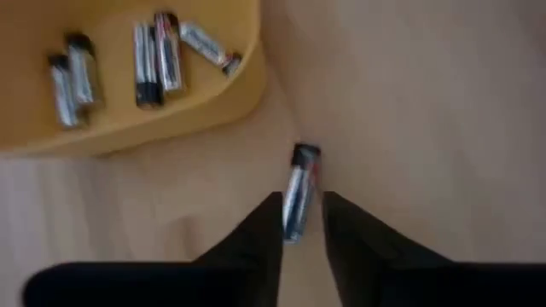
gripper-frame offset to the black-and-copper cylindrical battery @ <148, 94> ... Left: 3.3 inches, up: 1.4 inches and forward: 2.6 inches
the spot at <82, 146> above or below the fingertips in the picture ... Above
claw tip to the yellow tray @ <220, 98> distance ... 2.2 inches
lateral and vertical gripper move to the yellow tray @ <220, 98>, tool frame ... Left: 1.3 inches and up: 1.5 inches
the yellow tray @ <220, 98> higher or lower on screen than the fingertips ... Higher
